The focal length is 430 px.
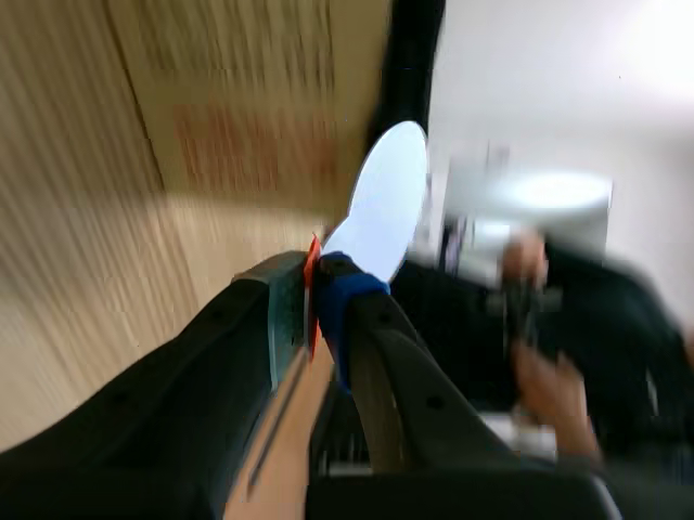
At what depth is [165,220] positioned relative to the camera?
210 mm

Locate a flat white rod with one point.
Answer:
[385, 207]

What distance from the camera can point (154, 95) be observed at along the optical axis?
165 millimetres

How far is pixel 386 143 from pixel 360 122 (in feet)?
0.042

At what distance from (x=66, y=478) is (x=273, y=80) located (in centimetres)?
13.4

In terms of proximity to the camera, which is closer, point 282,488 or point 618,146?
point 282,488

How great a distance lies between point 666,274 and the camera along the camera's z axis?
227.2 cm

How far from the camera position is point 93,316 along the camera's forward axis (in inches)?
6.85

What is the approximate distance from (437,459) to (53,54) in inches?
6.51

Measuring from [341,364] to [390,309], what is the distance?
2.3 cm

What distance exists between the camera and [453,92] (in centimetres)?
217.0

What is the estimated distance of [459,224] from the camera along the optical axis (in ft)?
8.615

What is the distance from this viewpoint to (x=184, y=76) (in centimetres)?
15.5

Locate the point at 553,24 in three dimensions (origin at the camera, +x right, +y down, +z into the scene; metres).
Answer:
(0.728, -0.853, 1.528)

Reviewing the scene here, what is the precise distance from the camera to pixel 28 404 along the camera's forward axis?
0.151 metres

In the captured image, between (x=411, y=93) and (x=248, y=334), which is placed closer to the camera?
(x=248, y=334)

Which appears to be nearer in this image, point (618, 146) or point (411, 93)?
point (411, 93)

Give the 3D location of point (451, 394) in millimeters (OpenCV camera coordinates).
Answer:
(16, 22, 67)
